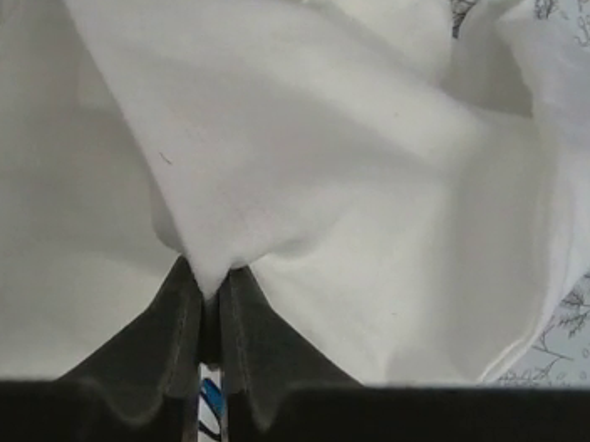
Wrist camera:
> hey which is further back, the point at (399, 220) or the point at (488, 89)
[A] the point at (488, 89)
[B] the point at (399, 220)
[A]
> How much is the distance from the point at (575, 323) to the point at (399, 220)?
[A] 18.7 inches
[B] 9.2 inches
[C] 2.3 inches
[D] 4.6 inches
[B]
> Okay, the point at (39, 275) versus the point at (284, 325): which one's closer to the camera?
[A] the point at (284, 325)
[B] the point at (39, 275)
[A]
